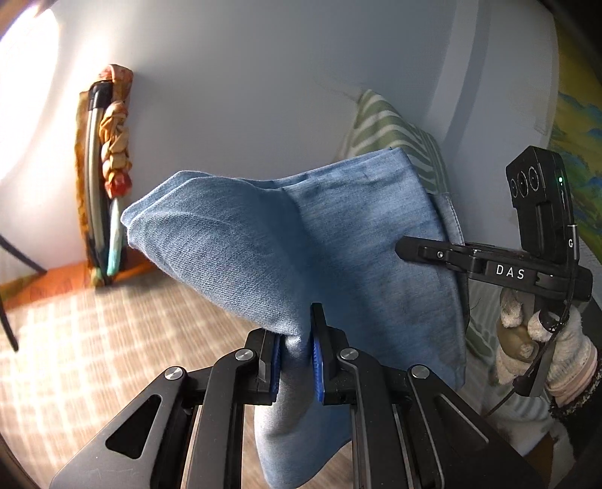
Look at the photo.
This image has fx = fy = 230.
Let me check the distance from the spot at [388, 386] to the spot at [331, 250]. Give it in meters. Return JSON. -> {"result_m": 0.100}
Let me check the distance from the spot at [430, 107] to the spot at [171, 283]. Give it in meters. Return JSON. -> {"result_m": 1.072}
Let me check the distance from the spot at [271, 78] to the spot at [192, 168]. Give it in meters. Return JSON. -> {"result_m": 0.211}
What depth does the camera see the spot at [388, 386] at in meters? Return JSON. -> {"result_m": 0.063}
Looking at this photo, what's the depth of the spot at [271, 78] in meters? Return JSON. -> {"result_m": 0.322}
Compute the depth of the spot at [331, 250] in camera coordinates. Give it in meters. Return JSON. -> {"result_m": 0.152}
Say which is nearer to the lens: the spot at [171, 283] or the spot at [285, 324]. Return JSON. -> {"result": "spot at [285, 324]"}
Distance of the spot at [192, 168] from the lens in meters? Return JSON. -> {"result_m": 0.342}
